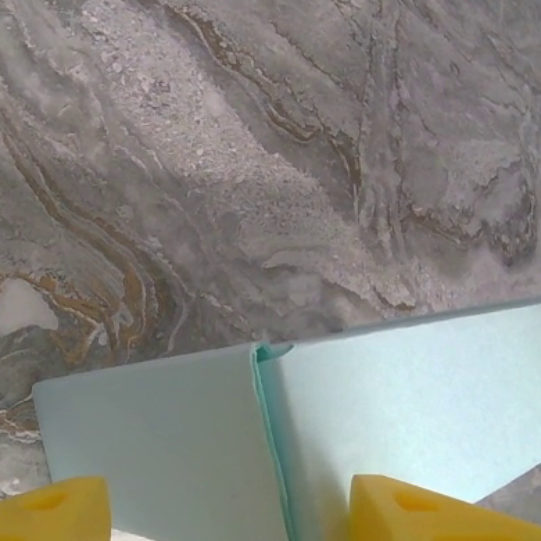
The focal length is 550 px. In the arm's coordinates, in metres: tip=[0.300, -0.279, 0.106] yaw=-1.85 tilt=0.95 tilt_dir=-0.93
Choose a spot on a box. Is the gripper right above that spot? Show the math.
Box: at (434, 398)
Going straight down, the gripper lands at: (28, 480)
Offset right in the picture: about 0.050 m
Offset up in the picture: about 0.019 m
Picture right, in the arm's axes = (cos(yaw), sin(yaw)) = (cos(-1.85), sin(-1.85)) = (-0.276, -0.961)
Picture up, in the arm's axes = (-sin(yaw), cos(yaw)) = (0.961, -0.276)
Move = offset right * picture right + offset up * picture up = 0.050 * (-0.276, -0.961) + 0.019 * (0.961, -0.276) = (0.004, -0.053) m
Goal = tip + move = (0.300, -0.279) + (0.004, -0.053) = (0.304, -0.332) m
Distance to move = sqrt(0.004^2 + (-0.053)^2) = 0.053 m
Lined up (within 0.02 m)? 0.053 >= 0.02, so no
